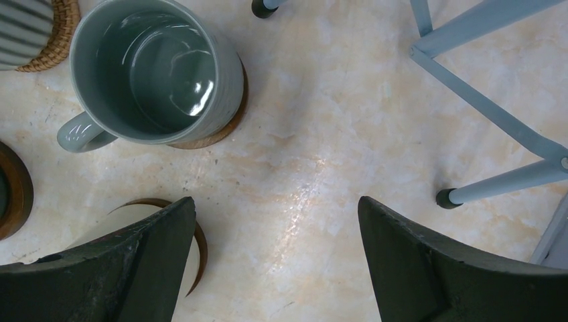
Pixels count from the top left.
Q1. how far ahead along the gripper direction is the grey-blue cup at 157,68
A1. Close to 0.143 m.

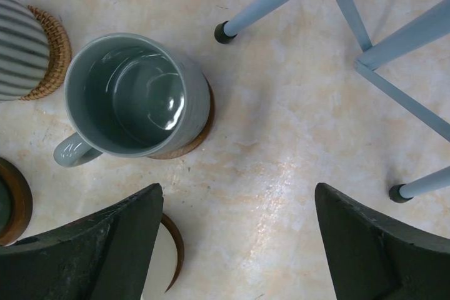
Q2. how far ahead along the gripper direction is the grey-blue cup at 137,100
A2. Close to 0.137 m.

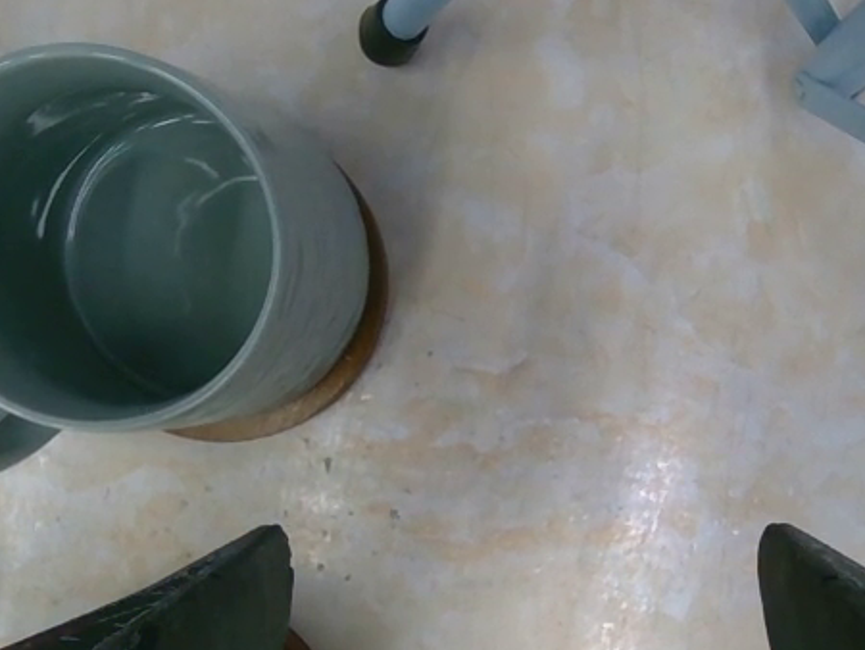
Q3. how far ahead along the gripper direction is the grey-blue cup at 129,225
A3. Close to 0.143 m.

